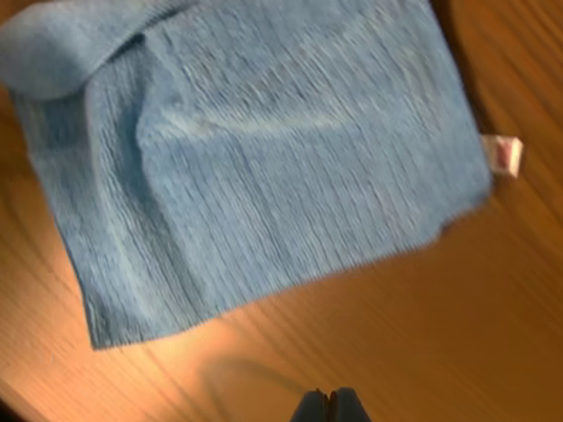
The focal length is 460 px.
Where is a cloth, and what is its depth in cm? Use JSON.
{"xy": [256, 149], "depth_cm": 29.8}
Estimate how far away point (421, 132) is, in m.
0.278
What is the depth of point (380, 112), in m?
0.278
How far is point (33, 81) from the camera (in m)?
0.297
